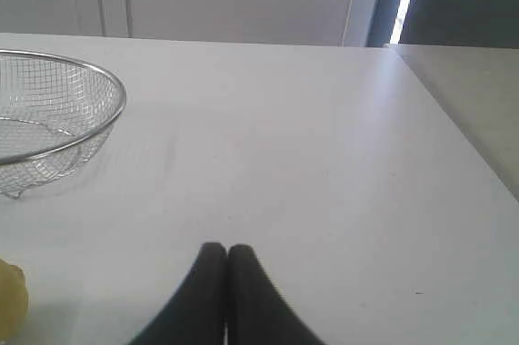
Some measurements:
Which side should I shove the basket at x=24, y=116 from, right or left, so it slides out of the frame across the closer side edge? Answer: Right.
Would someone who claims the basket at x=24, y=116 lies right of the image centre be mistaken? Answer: Yes.
